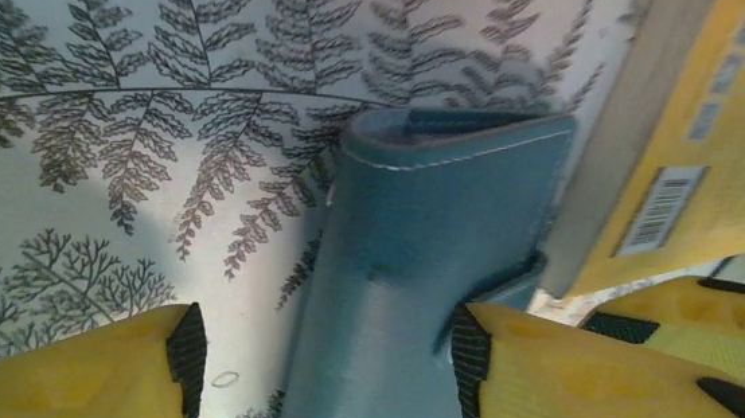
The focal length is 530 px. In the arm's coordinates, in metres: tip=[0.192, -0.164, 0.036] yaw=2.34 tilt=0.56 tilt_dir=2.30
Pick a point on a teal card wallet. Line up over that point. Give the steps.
Teal card wallet: at (421, 257)
Where the gripper would land: (268, 256)
Gap right in the image ≈ 0.023 m
Gap up in the image ≈ 0.005 m
Image right, in the arm's axes = (cos(yaw), sin(yaw)) = (cos(2.34), sin(2.34)) = (-0.696, 0.718)
Image up, in the arm's axes = (-sin(yaw), cos(yaw)) = (-0.718, -0.696)
Move = gap right × image right + gap up × image up = 0.023 × (-0.696, 0.718) + 0.005 × (-0.718, -0.696) = (-0.020, 0.013) m
Target = tip + move = (0.192, -0.164) + (-0.020, 0.013) = (0.172, -0.151) m
Length of the move = √((-0.020)² + 0.013²) = 0.024 m
Already lined up (within 0.02 m)? 0.024 ≥ 0.02, so no
